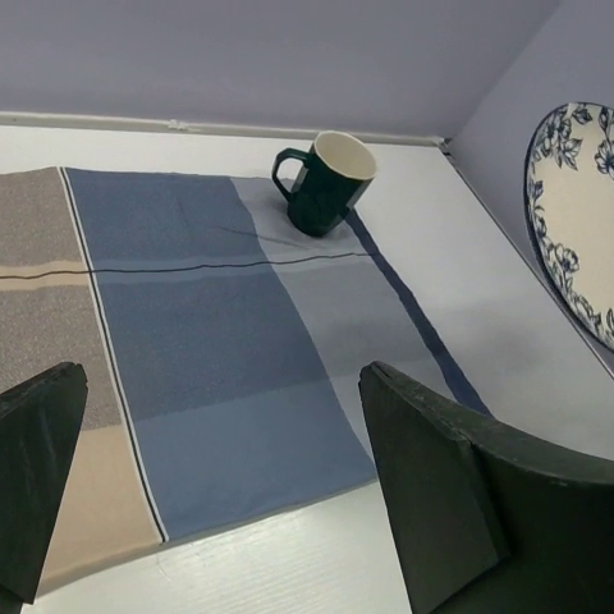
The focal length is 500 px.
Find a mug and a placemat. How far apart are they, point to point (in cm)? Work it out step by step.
Mug: at (337, 172), depth ≈ 55.1 cm
Placemat: at (223, 329), depth ≈ 50.9 cm
Difference across the image ≈ 21.2 cm
Depth difference = 55.1 - 50.9 = 4.2 cm
Total distance = √(difference across the image² + depth difference²) = √(21.2² + 4.2²) = 21.6 cm
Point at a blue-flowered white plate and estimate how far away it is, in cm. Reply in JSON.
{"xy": [587, 156], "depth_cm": 41.5}
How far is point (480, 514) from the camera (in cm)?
7.7
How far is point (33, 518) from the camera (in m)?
0.113
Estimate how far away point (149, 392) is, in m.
0.445
